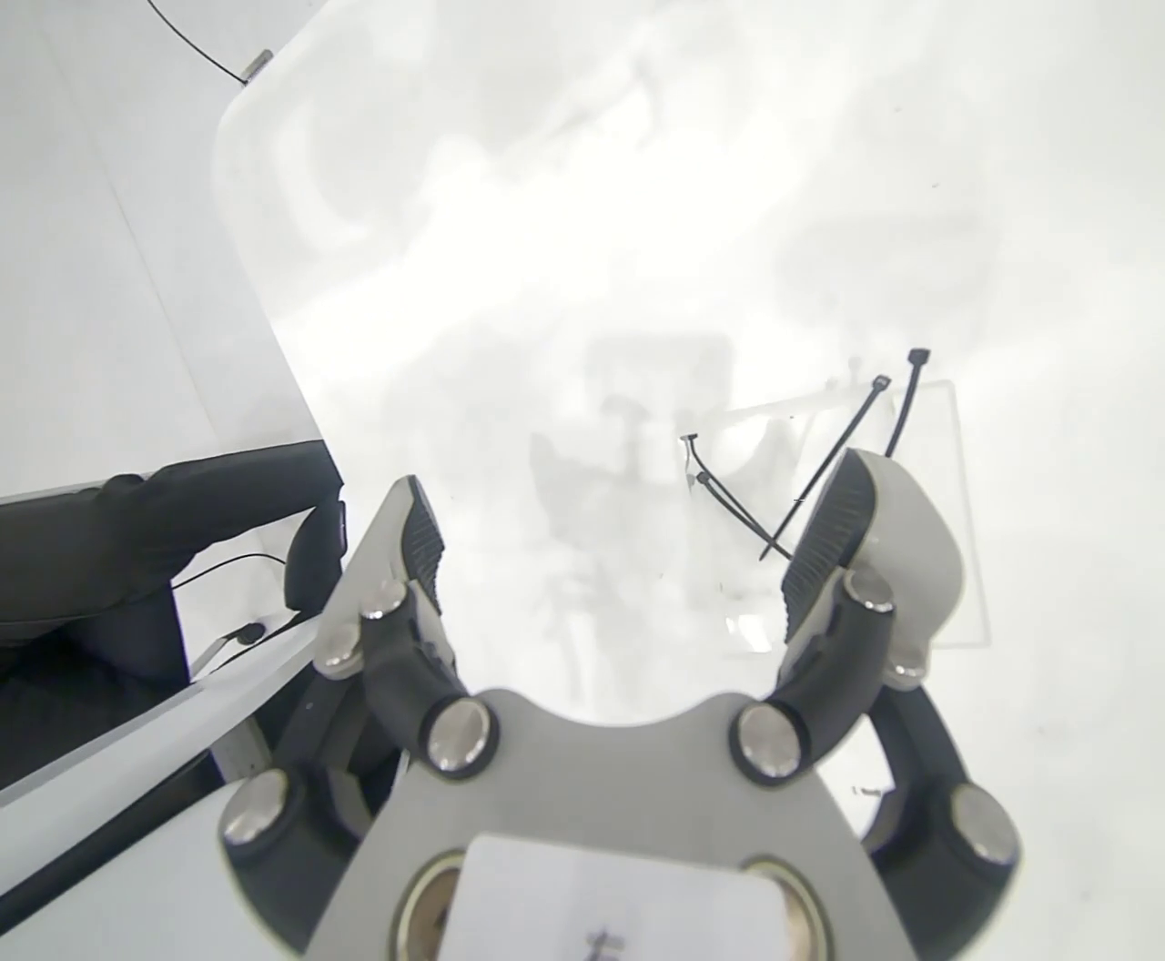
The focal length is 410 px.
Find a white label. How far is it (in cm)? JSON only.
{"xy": [528, 899], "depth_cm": 4.1}
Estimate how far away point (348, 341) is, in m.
0.229
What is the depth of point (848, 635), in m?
0.068
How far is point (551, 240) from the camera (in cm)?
19.7
